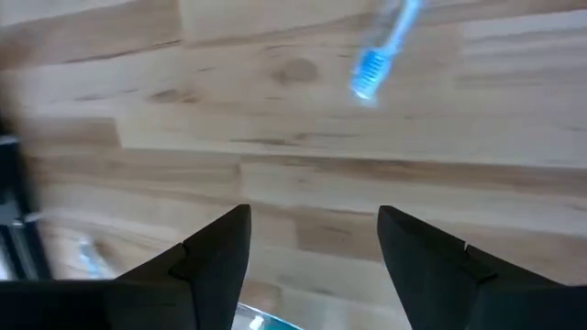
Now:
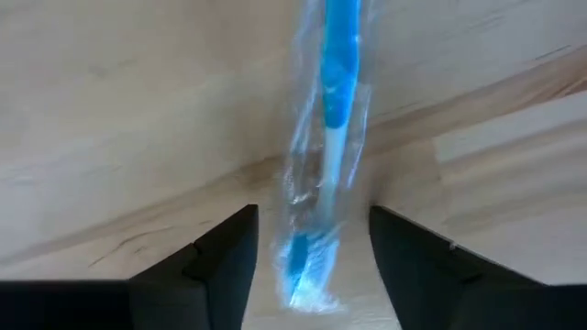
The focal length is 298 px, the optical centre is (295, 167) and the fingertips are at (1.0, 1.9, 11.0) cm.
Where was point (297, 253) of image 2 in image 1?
[363, 66]
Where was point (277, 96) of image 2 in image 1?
out of view
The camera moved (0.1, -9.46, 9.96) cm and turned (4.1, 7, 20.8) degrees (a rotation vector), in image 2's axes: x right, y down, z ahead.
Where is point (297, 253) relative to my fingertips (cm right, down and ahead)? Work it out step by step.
In image 1: (363, 66)
Lens distortion: small
With the camera's turn undone = (363, 66) rotated by (-4.1, -7, -20.8) degrees = (290, 80)
Parallax in y = 80 - 253 = -173 px
Pixels from centre = 80 - 167 = -87 px
Depth = (focal length × move down - pixels from centre × move ahead) / parallax = (298 × (-9.46) - (-87) × 9.96) / (-173) = (-2819.08 - (-866.52)) / (-173) = -1952.56 / (-173) = 11.3 cm
Right of the camera = (x - centre x) × depth / focal length = (297 - 295) × 11.3 / 298 = 0.1 cm
Down from the camera = (y - centre y) × depth / focal length = (253 - 167) × 11.3 / 298 = 3.3 cm
Offset = (right, down, depth) - fingertips = (0.1, 3.3, 11.3) - (1.0, 1.9, 11.0) = (-0.9, 1.4, 0.3) cm
Between the fingers? maybe
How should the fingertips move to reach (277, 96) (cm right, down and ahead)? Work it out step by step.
In image 1: out of view, so can't triangulate
Depth ≈ 10.5 cm
Right of the camera = (x - centre x) × depth / focal length = (277 - 295) × 10.5 / 298 = -0.6 cm
Down from the camera = (y - centre y) × depth / focal length = (96 - 167) × 10.5 / 298 = -2.5 cm
Offset = (right, down, depth) - fingertips = (-0.6, -2.5, 10.5) - (1.0, 1.9, 11.0) = (-1.6, -4.4, -0.5) cm
Between the fingers? no
